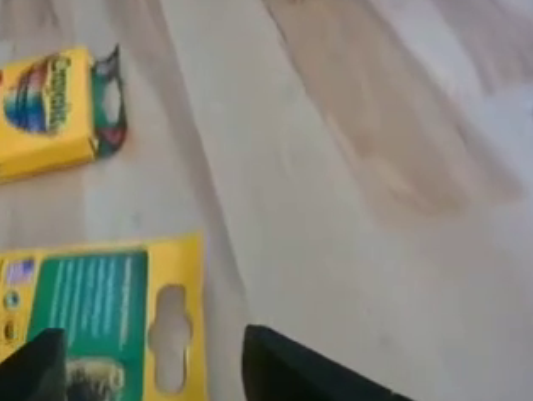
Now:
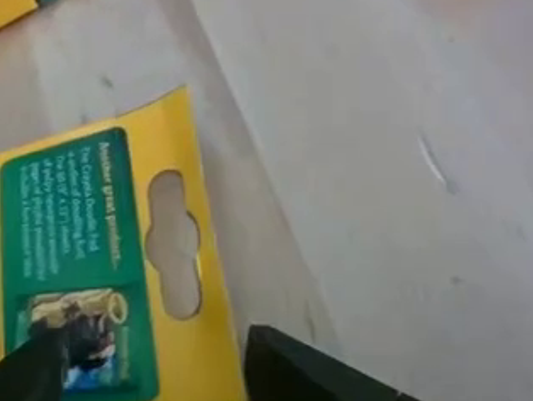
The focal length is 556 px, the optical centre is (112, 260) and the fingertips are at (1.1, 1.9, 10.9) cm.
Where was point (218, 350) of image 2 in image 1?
out of view
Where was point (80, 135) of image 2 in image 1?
[113, 247]
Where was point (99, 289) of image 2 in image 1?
[104, 361]
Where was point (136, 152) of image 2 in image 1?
[153, 267]
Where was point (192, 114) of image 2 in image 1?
[201, 249]
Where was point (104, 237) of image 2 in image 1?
[116, 322]
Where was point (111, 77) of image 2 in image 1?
[139, 215]
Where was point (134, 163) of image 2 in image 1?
[151, 275]
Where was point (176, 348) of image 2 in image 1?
out of view
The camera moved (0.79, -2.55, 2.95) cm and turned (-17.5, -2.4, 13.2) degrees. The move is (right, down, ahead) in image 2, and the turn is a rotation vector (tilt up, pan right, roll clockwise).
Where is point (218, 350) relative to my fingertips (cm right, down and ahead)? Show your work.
Same point in image 1: out of view, so can't triangulate
Depth by eye ~ 10.3 cm
Right of the camera = (x - centre x) * depth / focal length = (218 - 112) * 10.3 / 556 = 2.0 cm
Down from the camera = (y - centre y) * depth / focal length = (350 - 260) * 10.3 / 556 = 1.7 cm
Offset = (right, down, depth) - fingertips = (2.0, 1.7, 10.3) - (1.1, 1.9, 10.9) = (0.9, -0.2, -0.6) cm
Between the fingers? yes
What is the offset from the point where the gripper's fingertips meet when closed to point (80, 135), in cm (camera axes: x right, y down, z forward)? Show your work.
Same point in image 1: (113, 247)
Lens distortion: small
With the camera's turn undone = (113, 247) rotated by (17.5, 2.4, -13.2) degrees = (113, 69)
Parallax in y = 69 - 135 = -66 px
Pixels from centre = 69 - 260 = -191 px
Depth = (focal length * move down - pixels from centre * move ahead) / parallax = (556 * (-2.55) - (-191) * 2.95) / (-66) = (-1417.8 - (-563.45)) / (-66) = -854.35 / (-66) = 12.9 cm
Right of the camera = (x - centre x) * depth / focal length = (80 - 112) * 12.9 / 556 = -0.7 cm
Down from the camera = (y - centre y) * depth / focal length = (135 - 260) * 12.9 / 556 = -2.9 cm
Offset = (right, down, depth) - fingertips = (-0.7, -2.9, 12.9) - (1.1, 1.9, 10.9) = (-1.8, -4.8, 2.0) cm
Between the fingers? no
